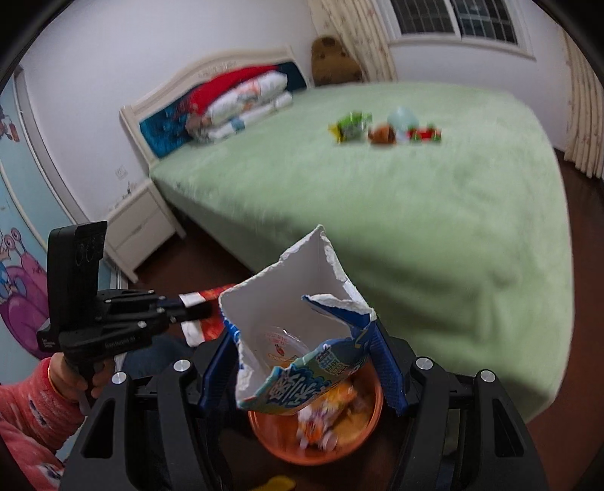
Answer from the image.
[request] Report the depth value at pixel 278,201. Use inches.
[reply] About 13.3 in.
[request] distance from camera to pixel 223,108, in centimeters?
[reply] About 106.9 cm from the camera.
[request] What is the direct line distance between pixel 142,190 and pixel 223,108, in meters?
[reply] About 0.723 m.
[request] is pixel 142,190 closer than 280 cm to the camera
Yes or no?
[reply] yes
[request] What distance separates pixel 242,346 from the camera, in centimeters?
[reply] Close to 7.3 cm.
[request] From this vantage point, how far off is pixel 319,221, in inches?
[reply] 10.6 in or so.
